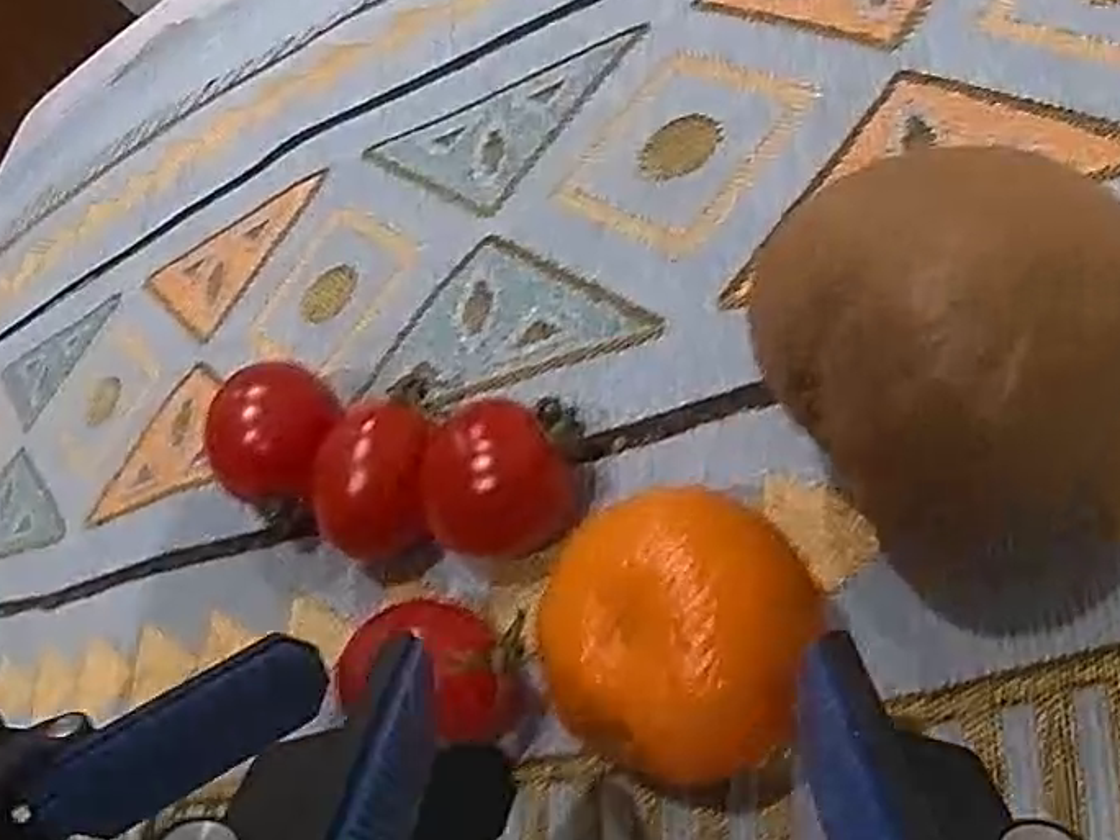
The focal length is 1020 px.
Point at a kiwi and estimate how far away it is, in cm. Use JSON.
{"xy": [976, 328], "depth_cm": 11.1}
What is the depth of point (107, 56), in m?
0.540
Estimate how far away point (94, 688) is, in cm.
23.4
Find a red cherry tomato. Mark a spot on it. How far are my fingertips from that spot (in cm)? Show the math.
Where the fingertips would meet: at (617, 688), depth ≈ 12.9 cm
Red cherry tomato: at (275, 416), depth ≈ 20.3 cm
Forward = object depth − fingertip depth = 20.3 − 12.9 = 7.4 cm
Right of the fingertips ≈ -7.0 cm
Down from the fingertips ≈ -3.5 cm
Straight-line distance = √(forward² + right² + down²) = √(7.4² + (-7.0)² + (-3.5)²) = 10.8 cm
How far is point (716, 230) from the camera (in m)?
0.198
